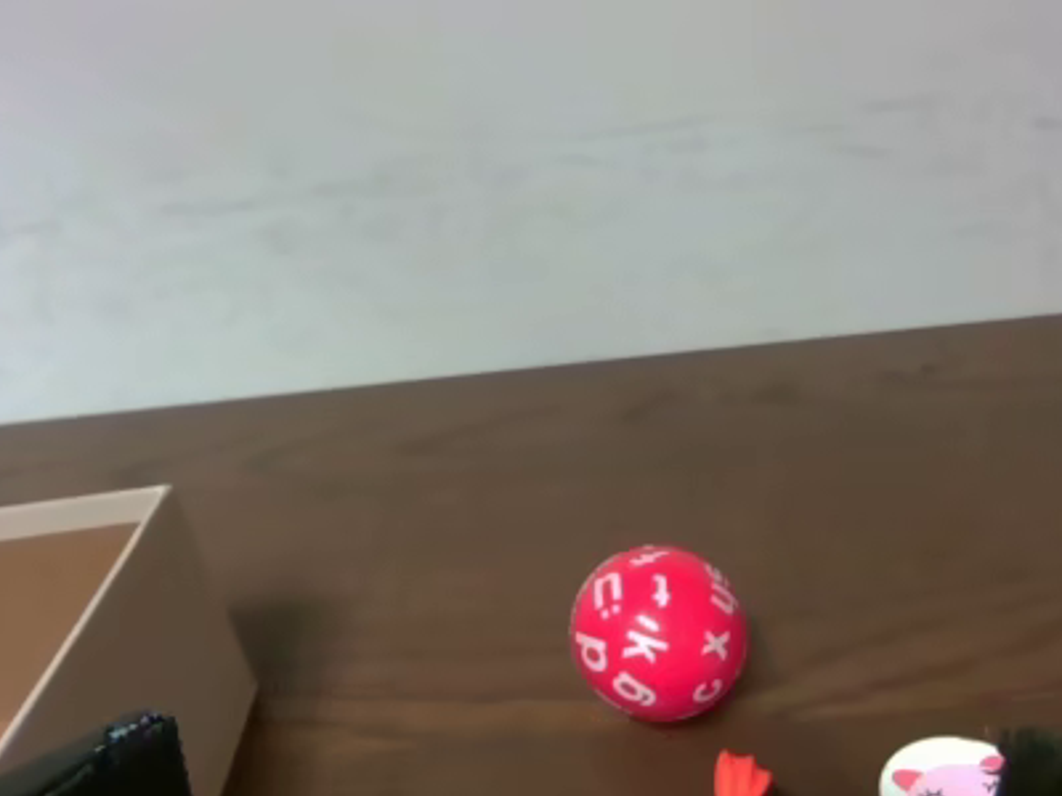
How wide do my fingers need to spread to hold the red ball at 659,622 in cm?
around 5.8 centimeters
